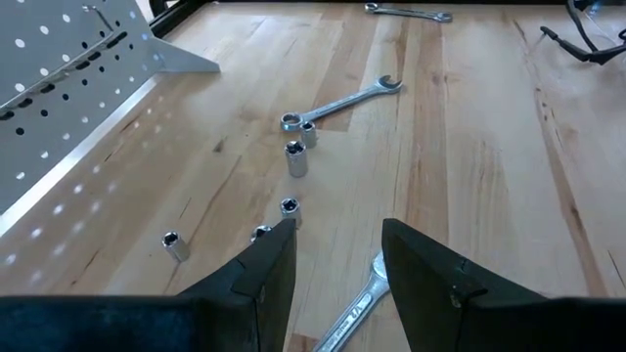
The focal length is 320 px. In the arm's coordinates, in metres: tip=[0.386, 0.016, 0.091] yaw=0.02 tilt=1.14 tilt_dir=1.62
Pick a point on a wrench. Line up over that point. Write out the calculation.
Wrench: pixel (354, 305)
Spot straight below the gripper: (347, 332)
Gap right in the image ≈ 0.004 m
Gap up in the image ≈ 0.015 m
Image right, in the arm's axes = (cos(yaw), sin(yaw)) = (cos(0.02), sin(0.02)) = (1.000, 0.020)
Image up, in the arm's axes = (-sin(yaw), cos(yaw)) = (-0.020, 1.000)
Move = gap right * image right + gap up * image up = 0.004 * (1.000, 0.020) + 0.015 * (-0.020, 1.000) = (0.004, 0.015) m
Target = tip + move = (0.386, 0.016) + (0.004, 0.015) = (0.390, 0.031) m
Length of the move = sqrt(0.004^2 + 0.015^2) = 0.016 m
Lined up before moving (within 0.02 m)? 0.016 < 0.02, so yes
